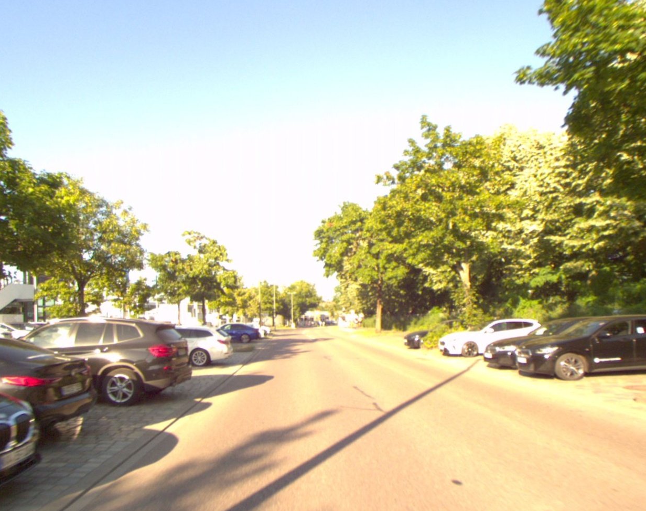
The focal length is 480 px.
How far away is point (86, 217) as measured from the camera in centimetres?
2215

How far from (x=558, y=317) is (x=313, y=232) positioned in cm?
2867

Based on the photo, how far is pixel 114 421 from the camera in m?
7.72

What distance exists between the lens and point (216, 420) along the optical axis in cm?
788

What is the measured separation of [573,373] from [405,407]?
544cm

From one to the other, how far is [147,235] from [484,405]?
20048mm

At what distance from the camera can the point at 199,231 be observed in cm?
2664

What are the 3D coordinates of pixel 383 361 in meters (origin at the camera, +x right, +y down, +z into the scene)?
(2.41, 4.27, 18.78)

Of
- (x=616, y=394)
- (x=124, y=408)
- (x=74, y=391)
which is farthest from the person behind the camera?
(x=616, y=394)

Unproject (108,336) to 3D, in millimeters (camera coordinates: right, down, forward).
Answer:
(-4027, 1516, 8706)

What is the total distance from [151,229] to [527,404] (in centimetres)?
1973

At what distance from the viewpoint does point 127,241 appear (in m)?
25.2

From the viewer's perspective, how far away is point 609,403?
30.0 feet

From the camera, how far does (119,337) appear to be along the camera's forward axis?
873cm

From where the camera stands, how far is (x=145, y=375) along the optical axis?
8.46 metres

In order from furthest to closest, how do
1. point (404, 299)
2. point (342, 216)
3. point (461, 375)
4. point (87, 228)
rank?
1. point (404, 299)
2. point (342, 216)
3. point (87, 228)
4. point (461, 375)

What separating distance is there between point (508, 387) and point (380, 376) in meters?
3.46

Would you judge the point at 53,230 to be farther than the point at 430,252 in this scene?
No

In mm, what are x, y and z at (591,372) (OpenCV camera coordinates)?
(6492, 2860, 11459)

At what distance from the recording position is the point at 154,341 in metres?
8.56

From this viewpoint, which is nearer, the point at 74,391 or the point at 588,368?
the point at 74,391

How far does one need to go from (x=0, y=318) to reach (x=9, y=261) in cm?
2512

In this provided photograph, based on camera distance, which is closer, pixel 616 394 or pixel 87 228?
pixel 616 394
